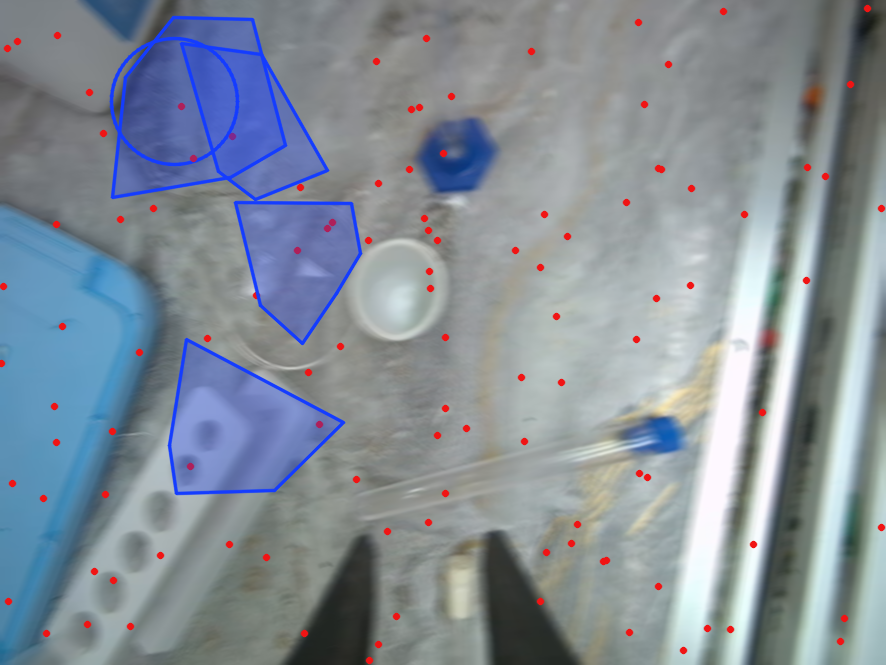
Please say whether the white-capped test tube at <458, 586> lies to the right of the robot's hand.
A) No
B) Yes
B

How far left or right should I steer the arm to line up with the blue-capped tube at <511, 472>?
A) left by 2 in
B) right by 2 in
B

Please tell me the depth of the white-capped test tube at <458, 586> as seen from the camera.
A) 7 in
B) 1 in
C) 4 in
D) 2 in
A

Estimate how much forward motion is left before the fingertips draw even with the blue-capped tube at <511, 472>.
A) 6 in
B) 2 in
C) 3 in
C

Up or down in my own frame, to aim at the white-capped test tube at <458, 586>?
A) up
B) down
B

